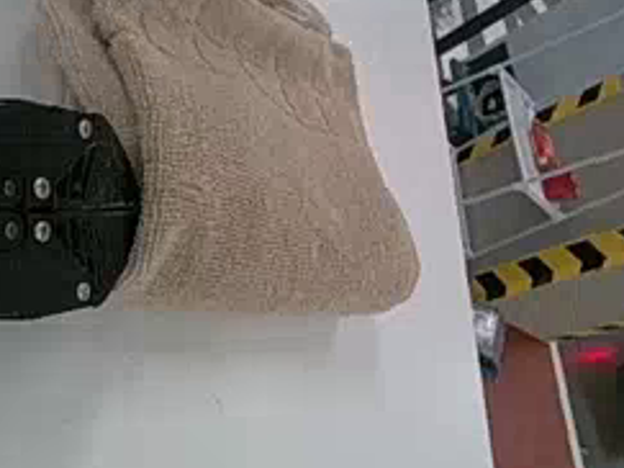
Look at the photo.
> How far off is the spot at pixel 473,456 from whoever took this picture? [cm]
36.6 cm.
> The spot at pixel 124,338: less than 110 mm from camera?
No.
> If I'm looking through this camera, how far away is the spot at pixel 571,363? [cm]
301.1 cm.
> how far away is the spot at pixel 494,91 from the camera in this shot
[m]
2.536 m.
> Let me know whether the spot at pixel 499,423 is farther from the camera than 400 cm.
No.
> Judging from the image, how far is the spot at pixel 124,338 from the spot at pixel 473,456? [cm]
25.7 cm.
